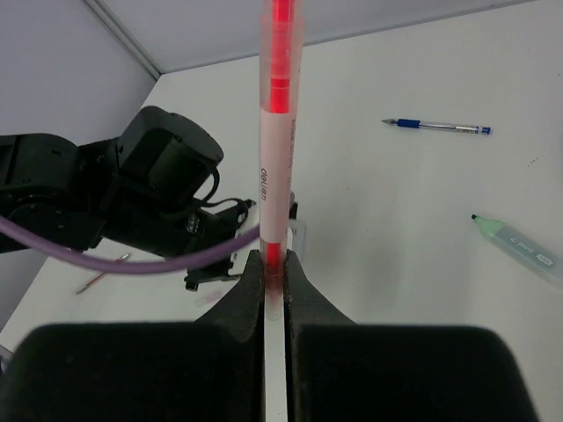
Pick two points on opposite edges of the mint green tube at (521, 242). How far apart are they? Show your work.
Actual size: about 2.4 cm
Opposite edges: (513, 256), (526, 235)
Size in the image = sqrt((526 - 513)^2 + (256 - 235)^2) = 25 px
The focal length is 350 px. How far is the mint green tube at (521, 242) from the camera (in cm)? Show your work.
Distance = focal length * actual size / size in the image = 350 * 2.4 / 25 = 33.6 cm
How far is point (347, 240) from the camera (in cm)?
42.5
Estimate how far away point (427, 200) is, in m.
0.404
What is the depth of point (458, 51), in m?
0.498
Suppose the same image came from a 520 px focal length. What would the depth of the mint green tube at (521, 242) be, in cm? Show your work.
Distance = focal length * actual size / size in the image = 520 * 2.4 / 25 = 49.9 cm
